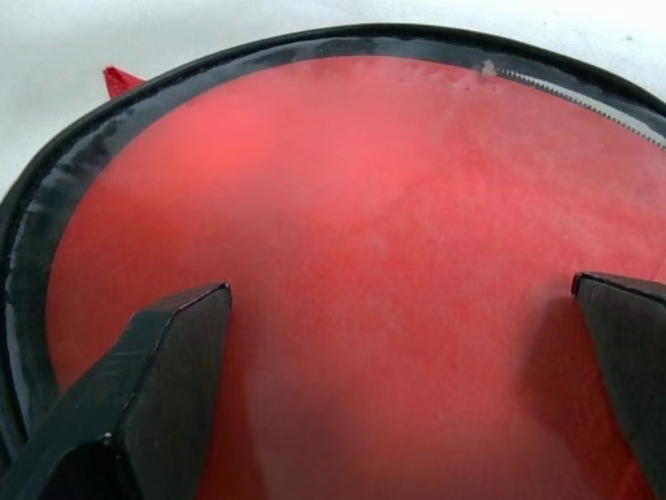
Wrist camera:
Out of the zip teeth @ (x=587, y=105) and the paddle @ (x=378, y=262), the one further from the camera is the zip teeth.
Along the camera's viewing axis, the point at (x=466, y=400) is 9.4 cm out.
In the depth comparison of the point at (x=419, y=121) and the point at (x=557, y=356), the closer one is the point at (x=557, y=356).
Looking at the point at (x=458, y=31) and the point at (x=199, y=13), what sits nearer the lens is the point at (x=458, y=31).
The point at (x=509, y=222) is at a depth of 11.6 cm.
In the real scene, the zip teeth @ (x=587, y=105) and the point at (x=458, y=31) are separated by 4.5 cm, point to point.
